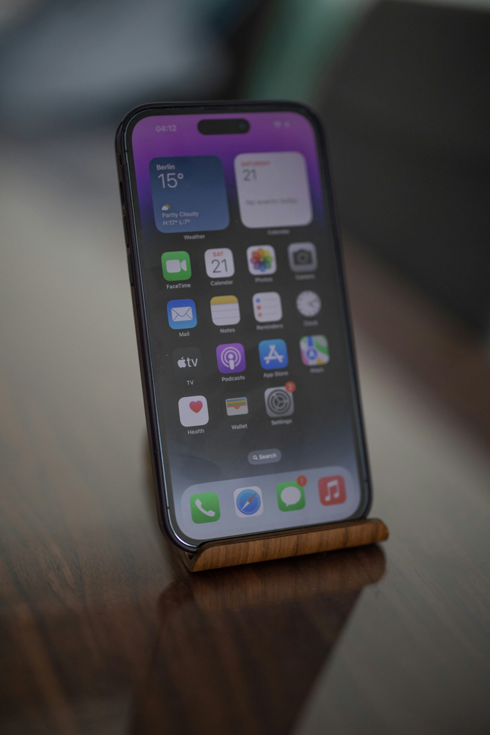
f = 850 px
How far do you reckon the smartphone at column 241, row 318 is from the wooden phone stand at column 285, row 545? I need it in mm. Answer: Straight line: 84 mm.
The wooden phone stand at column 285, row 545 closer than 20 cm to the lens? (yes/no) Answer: No
